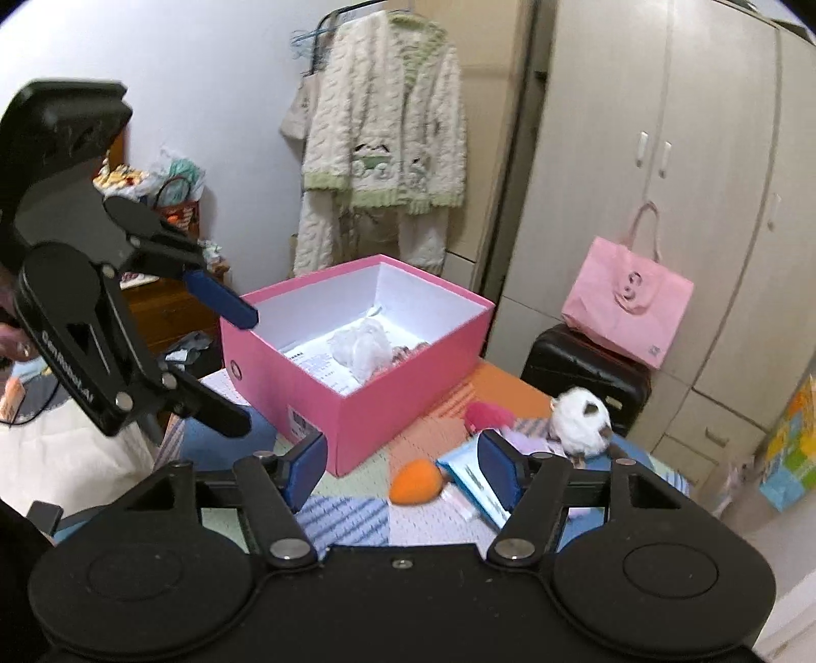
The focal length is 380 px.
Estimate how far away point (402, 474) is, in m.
0.347
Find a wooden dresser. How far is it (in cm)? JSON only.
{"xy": [162, 306], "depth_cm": 105.5}
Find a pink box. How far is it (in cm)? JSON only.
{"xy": [387, 407], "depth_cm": 37.0}
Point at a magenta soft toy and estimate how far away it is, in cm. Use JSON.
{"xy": [484, 413], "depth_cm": 42.5}
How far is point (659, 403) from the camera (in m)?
0.995
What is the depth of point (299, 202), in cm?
162.1
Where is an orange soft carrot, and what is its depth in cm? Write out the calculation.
Pixel: (415, 479)
Edges: (399, 468), (429, 502)
Apparent size = sqrt((429 - 399)**2 + (502 - 468)**2) = 45 px
Actual size ~ 4.3 cm
Distance = focal length * actual size / apparent size = 380 * 4.3 / 45 = 36.3 cm
